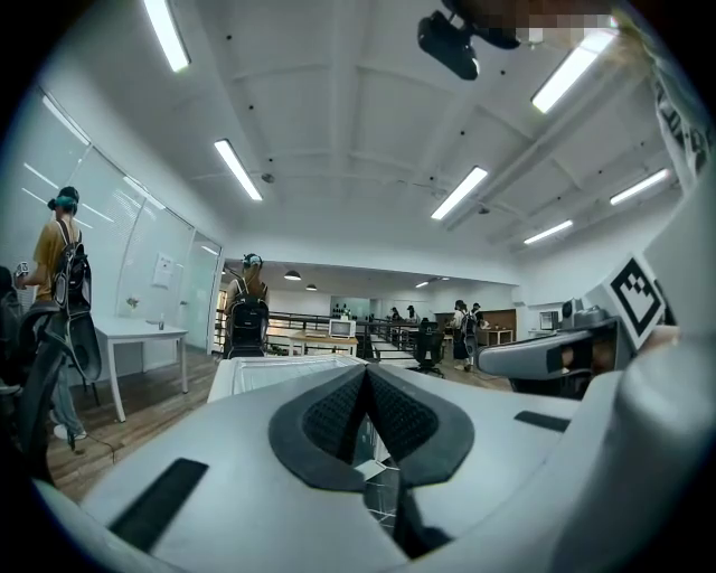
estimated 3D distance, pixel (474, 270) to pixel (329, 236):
3.77 meters.
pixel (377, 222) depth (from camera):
3.76 meters.
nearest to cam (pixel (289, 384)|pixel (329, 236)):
Pixel (289, 384).
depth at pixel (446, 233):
4.02 meters.
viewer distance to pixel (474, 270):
3.98 meters.
